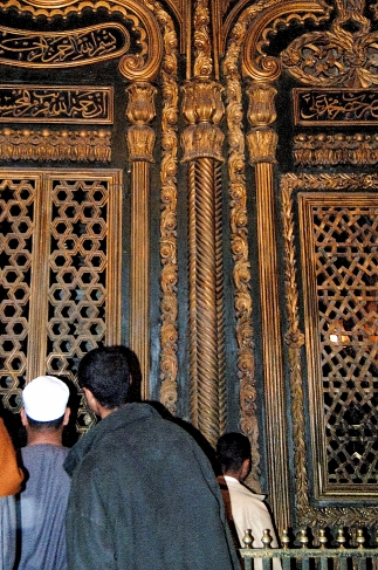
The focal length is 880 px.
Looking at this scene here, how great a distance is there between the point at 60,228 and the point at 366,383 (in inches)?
89.6

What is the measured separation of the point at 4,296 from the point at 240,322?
1.59m

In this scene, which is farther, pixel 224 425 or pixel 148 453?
pixel 224 425

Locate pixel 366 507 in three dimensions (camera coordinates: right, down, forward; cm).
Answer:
(108, 135, 563)

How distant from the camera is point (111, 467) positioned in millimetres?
2899

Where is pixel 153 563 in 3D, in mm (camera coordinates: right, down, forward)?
(-114, 875, 2868)

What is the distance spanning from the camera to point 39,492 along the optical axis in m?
3.69

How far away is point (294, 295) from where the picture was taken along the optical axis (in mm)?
5862

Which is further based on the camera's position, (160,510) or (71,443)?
(71,443)

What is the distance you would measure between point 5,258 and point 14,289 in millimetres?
335

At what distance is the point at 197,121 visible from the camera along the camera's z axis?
6018 millimetres

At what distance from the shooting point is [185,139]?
603 centimetres

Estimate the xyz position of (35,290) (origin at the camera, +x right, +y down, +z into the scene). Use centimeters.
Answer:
(-101, 4, 580)

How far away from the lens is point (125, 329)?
5.74m

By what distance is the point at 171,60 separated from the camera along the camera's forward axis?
6.15 meters

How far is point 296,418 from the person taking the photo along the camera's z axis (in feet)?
18.6

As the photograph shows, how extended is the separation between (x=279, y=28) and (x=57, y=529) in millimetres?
4063

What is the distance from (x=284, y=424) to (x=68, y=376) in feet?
4.56

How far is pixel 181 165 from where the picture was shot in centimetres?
606

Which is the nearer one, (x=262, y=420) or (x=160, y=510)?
(x=160, y=510)

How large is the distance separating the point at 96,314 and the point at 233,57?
2056 millimetres
